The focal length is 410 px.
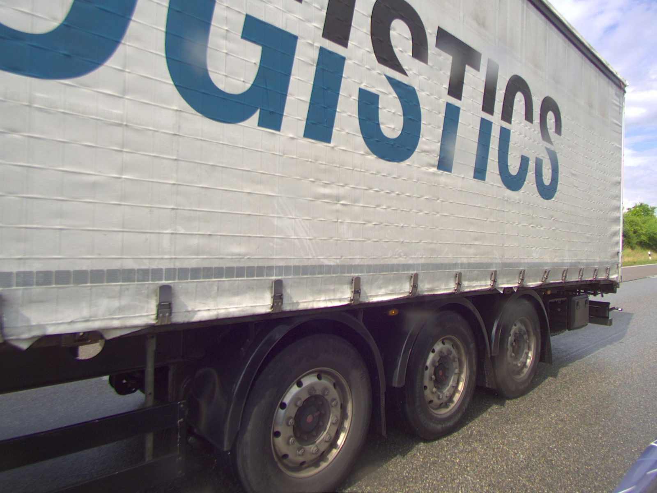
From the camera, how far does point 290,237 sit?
6.80 feet

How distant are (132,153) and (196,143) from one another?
0.25 m

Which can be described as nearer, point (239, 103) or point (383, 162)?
point (239, 103)

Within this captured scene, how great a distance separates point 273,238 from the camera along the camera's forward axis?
2028 mm

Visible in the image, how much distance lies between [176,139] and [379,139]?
1255 mm

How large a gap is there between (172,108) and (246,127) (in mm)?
319

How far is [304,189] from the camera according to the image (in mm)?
2176

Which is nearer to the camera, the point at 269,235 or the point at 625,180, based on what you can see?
the point at 269,235

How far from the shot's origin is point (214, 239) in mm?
1723

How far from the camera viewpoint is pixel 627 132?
5.89 m

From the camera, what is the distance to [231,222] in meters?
1.73

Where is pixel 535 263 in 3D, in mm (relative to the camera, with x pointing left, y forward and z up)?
(-2027, 3955, -158)

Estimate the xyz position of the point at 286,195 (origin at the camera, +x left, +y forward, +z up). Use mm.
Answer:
(204, 1997, 241)

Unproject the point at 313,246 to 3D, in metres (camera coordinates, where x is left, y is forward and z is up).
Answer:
(0.08, 2.20, 0.00)

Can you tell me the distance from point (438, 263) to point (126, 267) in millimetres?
1956

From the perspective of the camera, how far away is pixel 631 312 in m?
8.83

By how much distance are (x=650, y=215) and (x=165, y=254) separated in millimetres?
83849

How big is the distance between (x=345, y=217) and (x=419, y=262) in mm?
641

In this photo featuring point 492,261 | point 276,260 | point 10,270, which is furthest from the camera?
point 492,261

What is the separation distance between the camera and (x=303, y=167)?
2.10 m

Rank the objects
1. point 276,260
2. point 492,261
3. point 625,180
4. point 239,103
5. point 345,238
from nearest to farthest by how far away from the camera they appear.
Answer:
1. point 239,103
2. point 276,260
3. point 345,238
4. point 492,261
5. point 625,180

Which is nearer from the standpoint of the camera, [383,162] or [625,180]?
[383,162]

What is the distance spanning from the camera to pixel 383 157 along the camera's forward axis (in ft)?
8.49
